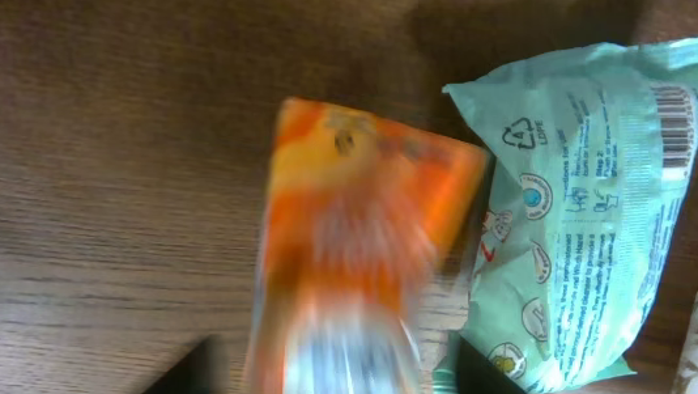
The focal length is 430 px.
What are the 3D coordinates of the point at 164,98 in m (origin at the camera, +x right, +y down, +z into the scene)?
(-0.062, -0.033, 0.139)

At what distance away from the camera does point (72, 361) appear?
0.168 metres

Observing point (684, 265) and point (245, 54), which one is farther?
point (684, 265)

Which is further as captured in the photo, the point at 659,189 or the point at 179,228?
the point at 179,228

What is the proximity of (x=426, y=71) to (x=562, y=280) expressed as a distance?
0.078 meters

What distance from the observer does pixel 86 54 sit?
13.3cm

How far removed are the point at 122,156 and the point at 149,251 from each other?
37mm

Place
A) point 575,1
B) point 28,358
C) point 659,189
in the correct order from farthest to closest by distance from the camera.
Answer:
point 28,358 > point 575,1 > point 659,189

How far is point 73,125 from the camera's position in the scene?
0.458ft

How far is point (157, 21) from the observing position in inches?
5.20

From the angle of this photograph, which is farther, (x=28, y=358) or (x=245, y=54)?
(x=28, y=358)

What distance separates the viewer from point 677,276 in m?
0.180

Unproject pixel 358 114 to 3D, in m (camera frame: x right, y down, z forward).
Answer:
(0.003, -0.027, 0.139)

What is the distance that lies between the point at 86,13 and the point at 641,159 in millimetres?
167

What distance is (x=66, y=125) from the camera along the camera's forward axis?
13.9 cm

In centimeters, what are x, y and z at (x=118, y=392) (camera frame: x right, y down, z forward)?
(-9.8, 8.3, 17.5)

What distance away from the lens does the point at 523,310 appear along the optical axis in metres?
0.121

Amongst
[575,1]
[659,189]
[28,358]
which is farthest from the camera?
[28,358]

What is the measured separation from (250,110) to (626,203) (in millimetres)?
116

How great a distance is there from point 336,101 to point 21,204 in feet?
0.386

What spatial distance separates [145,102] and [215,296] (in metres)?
0.076

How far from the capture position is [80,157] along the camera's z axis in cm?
14.3

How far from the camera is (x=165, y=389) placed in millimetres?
66
